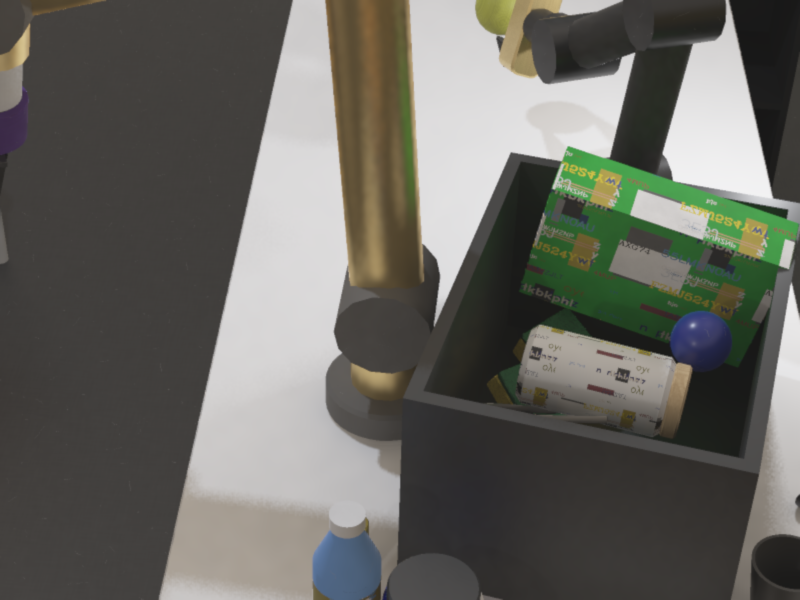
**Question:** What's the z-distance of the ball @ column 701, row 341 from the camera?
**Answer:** about 1.48 m

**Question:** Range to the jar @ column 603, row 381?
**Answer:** about 1.46 m

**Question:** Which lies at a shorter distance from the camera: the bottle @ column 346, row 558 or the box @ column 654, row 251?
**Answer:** the bottle

